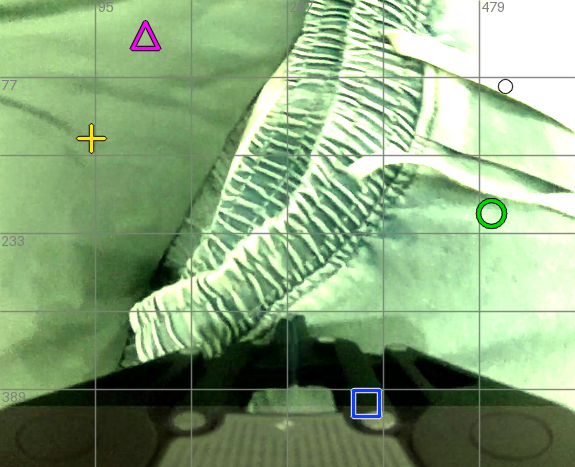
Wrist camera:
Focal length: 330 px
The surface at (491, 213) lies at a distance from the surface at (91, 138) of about 15.3 cm.
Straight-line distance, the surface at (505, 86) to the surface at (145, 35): 14.3 cm.
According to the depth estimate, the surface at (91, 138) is 9.9 cm from the camera.
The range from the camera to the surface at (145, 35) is 9.4 cm.
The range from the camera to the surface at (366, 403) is 6.5 cm.
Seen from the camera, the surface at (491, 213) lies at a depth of 10.9 cm.
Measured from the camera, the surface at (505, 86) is 10.2 cm away.
